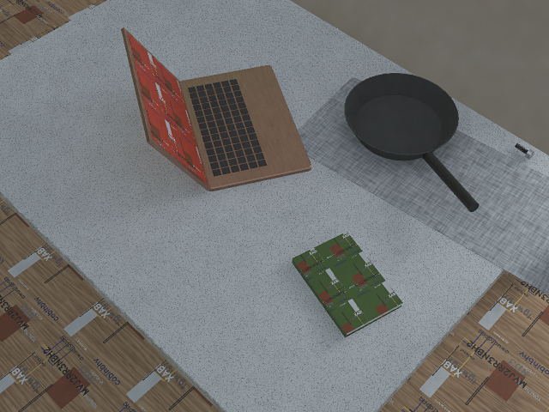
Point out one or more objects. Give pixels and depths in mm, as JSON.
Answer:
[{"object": "book", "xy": [346, 283], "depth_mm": 1298}]

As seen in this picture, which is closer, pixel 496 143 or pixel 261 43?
pixel 496 143

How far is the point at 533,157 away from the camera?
150.3 cm

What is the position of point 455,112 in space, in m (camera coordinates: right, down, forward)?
(0.381, -0.196, 1.521)

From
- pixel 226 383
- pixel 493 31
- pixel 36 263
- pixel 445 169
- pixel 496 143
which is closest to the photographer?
pixel 226 383

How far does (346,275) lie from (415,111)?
0.462 metres

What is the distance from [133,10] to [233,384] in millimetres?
1013

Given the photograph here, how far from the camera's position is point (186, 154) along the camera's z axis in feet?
4.611

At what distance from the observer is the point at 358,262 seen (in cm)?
132.6

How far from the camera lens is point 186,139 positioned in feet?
4.765

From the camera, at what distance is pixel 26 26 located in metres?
2.890

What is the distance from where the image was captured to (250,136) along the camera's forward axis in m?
1.514

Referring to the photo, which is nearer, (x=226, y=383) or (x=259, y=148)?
(x=226, y=383)

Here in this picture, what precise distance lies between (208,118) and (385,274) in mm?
513

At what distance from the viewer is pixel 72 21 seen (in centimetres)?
175.4

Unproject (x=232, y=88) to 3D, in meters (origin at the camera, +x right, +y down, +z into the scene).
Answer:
(-0.092, -0.260, 1.600)

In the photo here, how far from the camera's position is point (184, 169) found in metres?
1.364

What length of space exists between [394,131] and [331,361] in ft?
1.804
